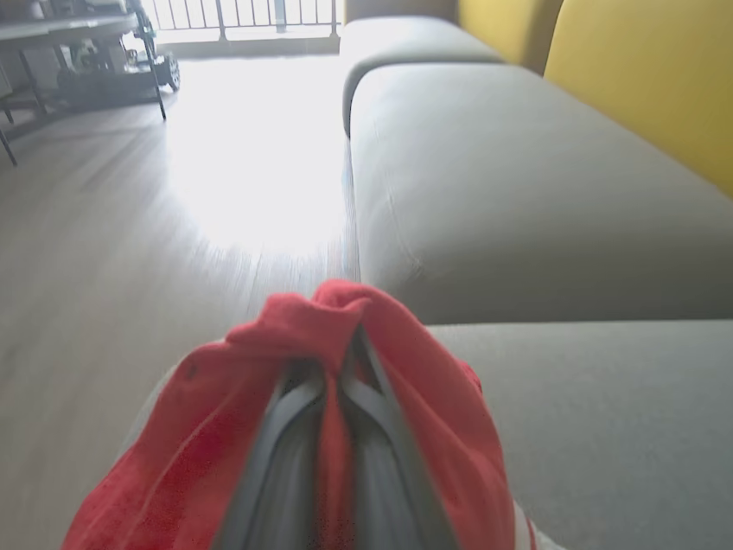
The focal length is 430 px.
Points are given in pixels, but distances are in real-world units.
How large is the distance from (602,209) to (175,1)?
3466 mm

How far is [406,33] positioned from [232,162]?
0.876 m

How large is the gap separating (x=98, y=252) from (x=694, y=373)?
1287 millimetres

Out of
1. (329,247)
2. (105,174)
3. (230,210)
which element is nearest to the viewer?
(329,247)

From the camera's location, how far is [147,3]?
286.5 cm

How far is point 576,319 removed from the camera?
56.0cm

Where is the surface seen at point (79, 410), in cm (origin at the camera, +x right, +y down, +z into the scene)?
(-53.6, 25.5, 74.5)

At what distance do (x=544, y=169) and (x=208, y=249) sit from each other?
85.1 cm

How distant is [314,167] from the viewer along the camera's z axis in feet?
5.121

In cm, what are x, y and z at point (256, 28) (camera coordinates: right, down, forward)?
(-83.4, -186.8, 307.2)

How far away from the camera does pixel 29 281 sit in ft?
3.350

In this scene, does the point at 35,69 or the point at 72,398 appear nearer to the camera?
the point at 72,398

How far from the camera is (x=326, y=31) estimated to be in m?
3.073

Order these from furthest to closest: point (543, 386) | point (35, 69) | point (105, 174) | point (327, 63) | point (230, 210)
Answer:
point (327, 63), point (35, 69), point (105, 174), point (230, 210), point (543, 386)

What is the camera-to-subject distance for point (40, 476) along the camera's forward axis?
0.648m

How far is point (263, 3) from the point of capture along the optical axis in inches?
117.82

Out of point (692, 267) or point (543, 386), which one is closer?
point (543, 386)

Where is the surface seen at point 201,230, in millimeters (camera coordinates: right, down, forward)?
(-491, -133, 1220)

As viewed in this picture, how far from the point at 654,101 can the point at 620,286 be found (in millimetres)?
575

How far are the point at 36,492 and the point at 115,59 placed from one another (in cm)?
236.2

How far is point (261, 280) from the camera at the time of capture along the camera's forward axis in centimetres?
104.2

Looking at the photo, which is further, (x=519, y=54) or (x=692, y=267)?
(x=519, y=54)

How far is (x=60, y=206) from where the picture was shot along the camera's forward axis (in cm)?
131.6
